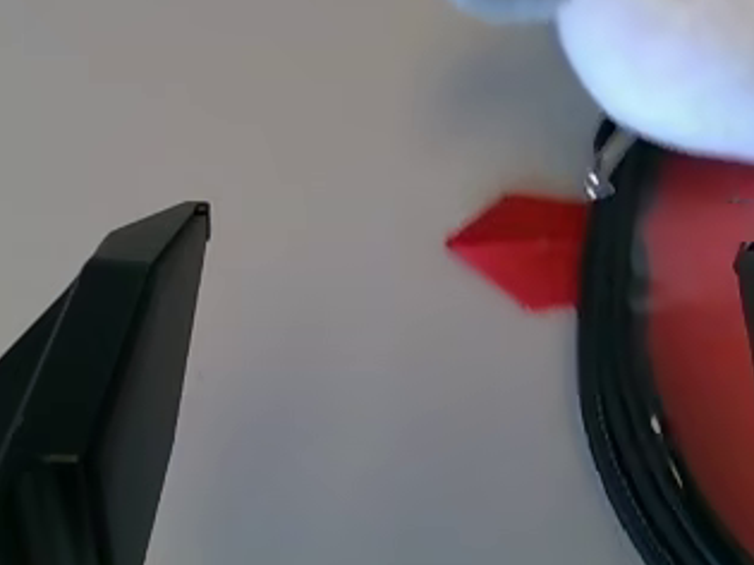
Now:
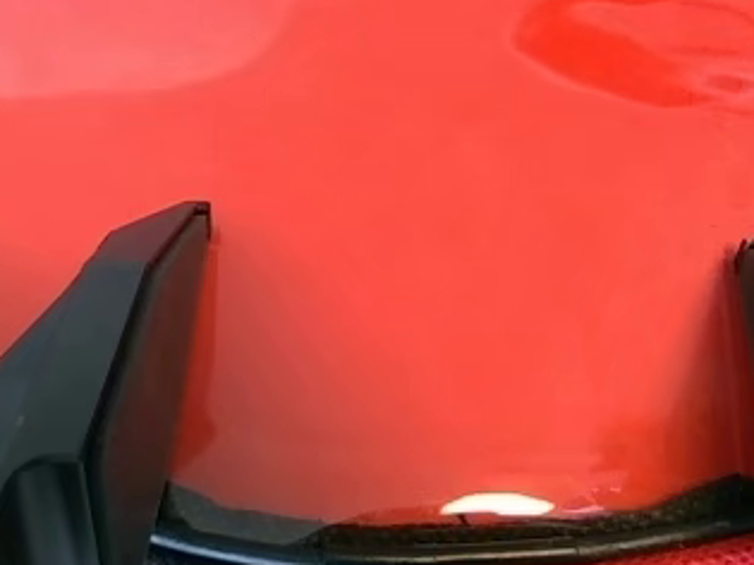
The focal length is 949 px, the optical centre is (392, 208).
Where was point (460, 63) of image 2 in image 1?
out of view
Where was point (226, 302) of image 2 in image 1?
out of view
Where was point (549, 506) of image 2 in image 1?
out of view
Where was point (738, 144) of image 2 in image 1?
out of view
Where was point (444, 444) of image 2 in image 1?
out of view
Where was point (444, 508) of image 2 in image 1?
out of view
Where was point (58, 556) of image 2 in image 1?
on the gripper
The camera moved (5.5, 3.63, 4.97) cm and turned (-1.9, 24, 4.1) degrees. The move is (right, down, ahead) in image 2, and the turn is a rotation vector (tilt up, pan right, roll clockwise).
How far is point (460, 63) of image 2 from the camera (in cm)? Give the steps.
Same point in image 1: out of view, so can't triangulate
Estimated depth ≈ 14.9 cm
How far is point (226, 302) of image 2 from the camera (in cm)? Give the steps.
Same point in image 1: out of view, so can't triangulate
Estimated depth ≈ 13.2 cm
